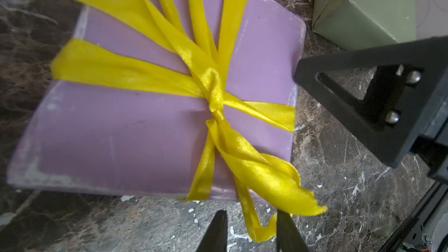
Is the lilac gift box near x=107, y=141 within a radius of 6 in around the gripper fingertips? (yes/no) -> Yes.
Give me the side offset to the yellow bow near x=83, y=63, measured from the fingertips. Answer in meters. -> Left: 0.070 m.
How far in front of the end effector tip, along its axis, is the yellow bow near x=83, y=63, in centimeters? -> 1.6 cm.
